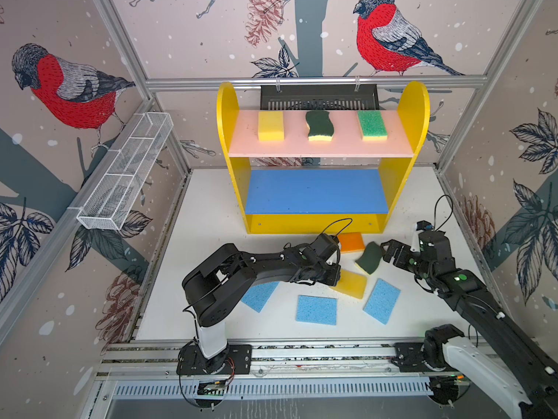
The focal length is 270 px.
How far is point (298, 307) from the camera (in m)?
0.830
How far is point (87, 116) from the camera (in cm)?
72.4
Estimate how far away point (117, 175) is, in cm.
77.2
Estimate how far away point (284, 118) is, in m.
0.779
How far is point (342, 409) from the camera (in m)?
0.681
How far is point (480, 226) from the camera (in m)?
1.006
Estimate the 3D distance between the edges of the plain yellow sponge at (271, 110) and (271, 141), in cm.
10.2
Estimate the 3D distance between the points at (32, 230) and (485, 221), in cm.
131.3
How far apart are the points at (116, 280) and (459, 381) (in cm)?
101.4
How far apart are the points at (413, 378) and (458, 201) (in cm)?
73.2
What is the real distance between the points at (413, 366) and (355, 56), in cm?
96.1
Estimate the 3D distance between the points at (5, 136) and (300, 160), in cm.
93.6
